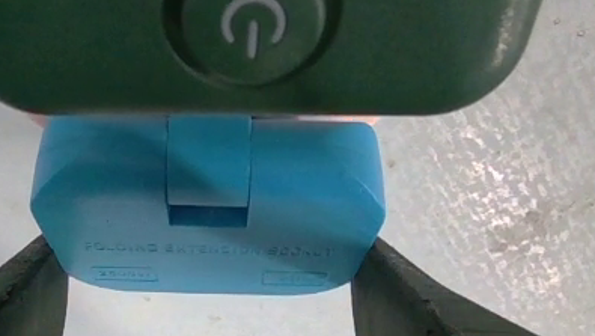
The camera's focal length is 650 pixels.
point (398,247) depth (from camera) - 8.3in
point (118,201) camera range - 4.5in
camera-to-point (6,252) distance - 7.3in
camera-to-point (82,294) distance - 8.0in
